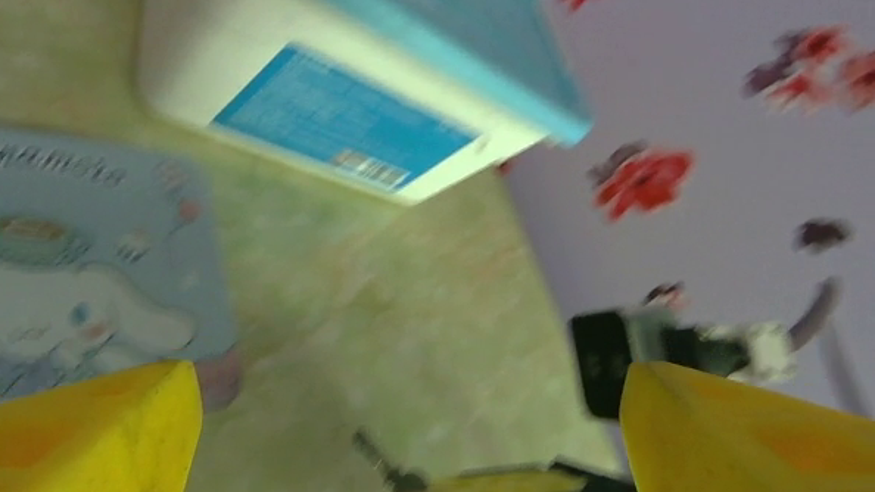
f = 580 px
Query: What would it take, sideways and vertically, for the arm to point at the key near (376,458)?
Result: 2.3 centimeters left and 28.0 centimeters down, then it's aligned.
Query: After a 30 centimeters push forward along its pointing axis, is the end effector still shy of the key near (376,458)?
Result: no
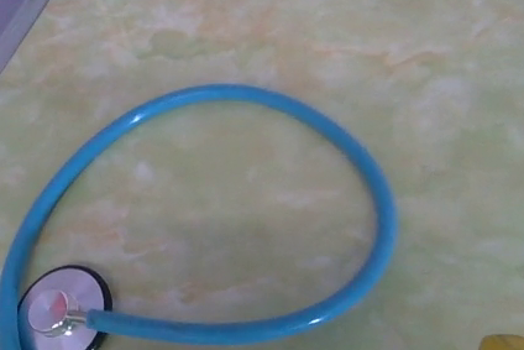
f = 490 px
Query: After a 10 centimeters push forward along its pointing axis, is the end effector still shy of the blue stethoscope near (225,93)?
Result: yes
